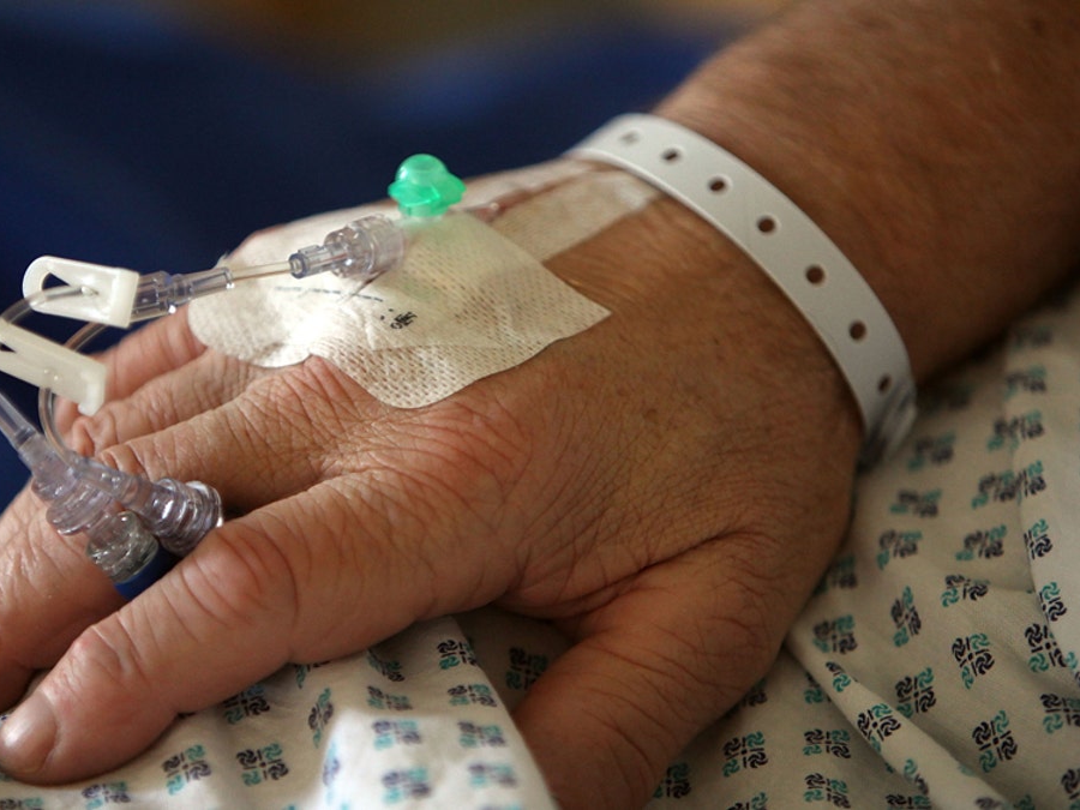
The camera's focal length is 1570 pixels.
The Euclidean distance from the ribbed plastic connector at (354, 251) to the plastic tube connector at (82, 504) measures 7.0cm.
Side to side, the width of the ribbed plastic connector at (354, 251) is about 1.0cm.
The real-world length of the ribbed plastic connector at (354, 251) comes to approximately 2.1cm.
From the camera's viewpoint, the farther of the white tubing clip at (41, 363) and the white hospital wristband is the white hospital wristband.
